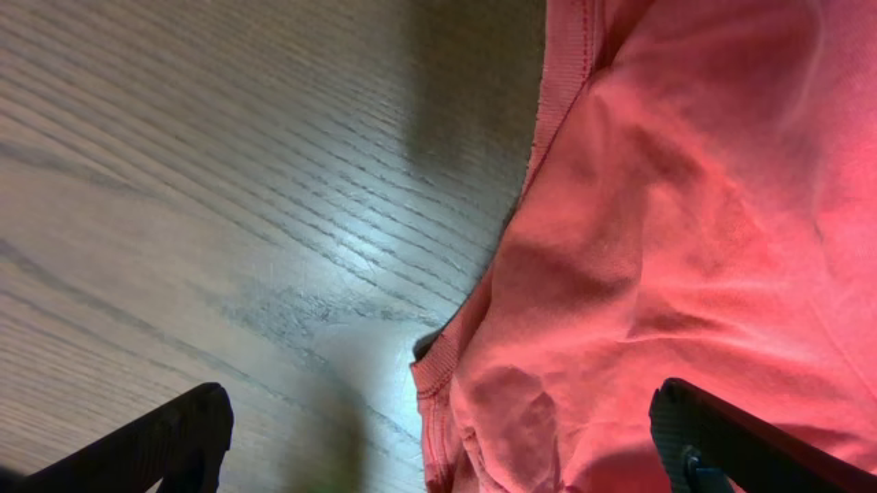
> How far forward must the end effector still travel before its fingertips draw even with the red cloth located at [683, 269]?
Something like 3.1 inches.
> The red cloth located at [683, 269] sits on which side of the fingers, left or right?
right
